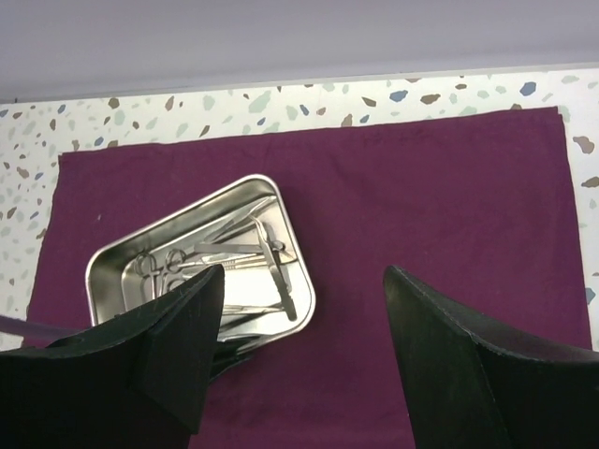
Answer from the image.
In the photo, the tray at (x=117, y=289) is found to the left of the gripper.
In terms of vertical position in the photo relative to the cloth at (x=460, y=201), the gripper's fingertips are further down.
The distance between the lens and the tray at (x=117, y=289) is 41.2 cm.
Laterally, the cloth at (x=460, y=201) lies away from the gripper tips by 14.5 cm right.
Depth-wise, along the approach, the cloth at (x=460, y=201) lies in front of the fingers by 15.8 cm.
